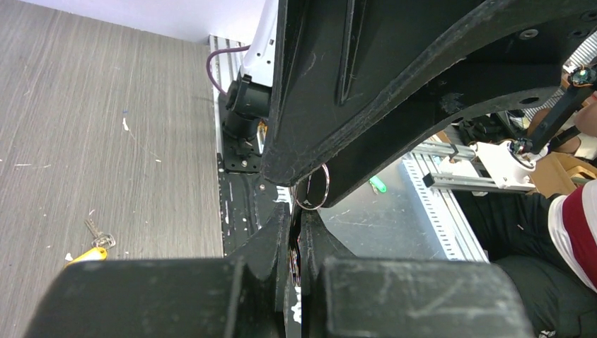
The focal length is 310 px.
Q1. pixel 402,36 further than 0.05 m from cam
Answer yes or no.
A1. yes

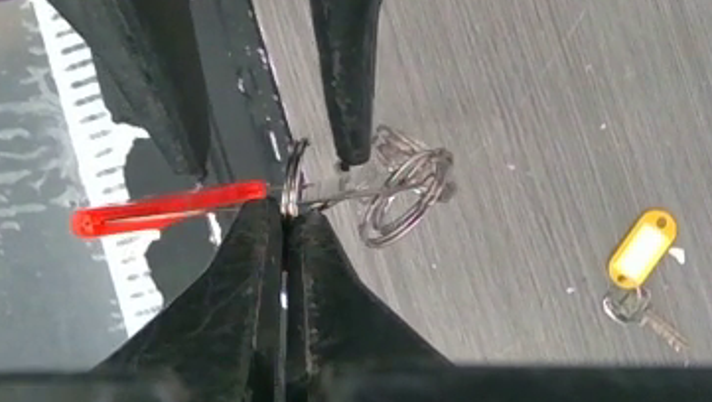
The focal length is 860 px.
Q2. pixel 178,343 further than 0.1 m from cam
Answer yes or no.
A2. no

